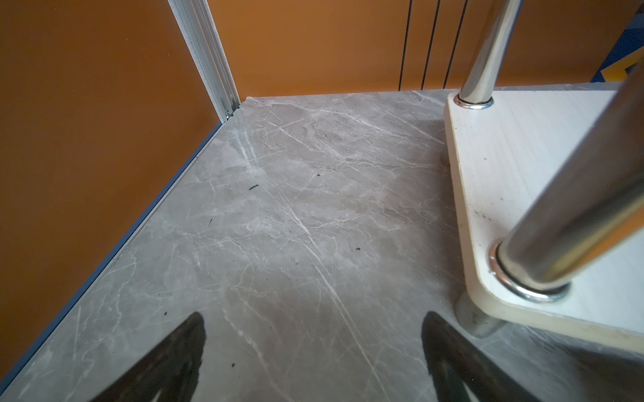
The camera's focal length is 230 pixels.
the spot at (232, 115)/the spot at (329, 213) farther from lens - The spot at (232, 115).
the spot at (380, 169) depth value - 26.2 centimetres.
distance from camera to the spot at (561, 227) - 7.8 centimetres.
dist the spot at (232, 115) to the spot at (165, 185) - 15.7 centimetres.
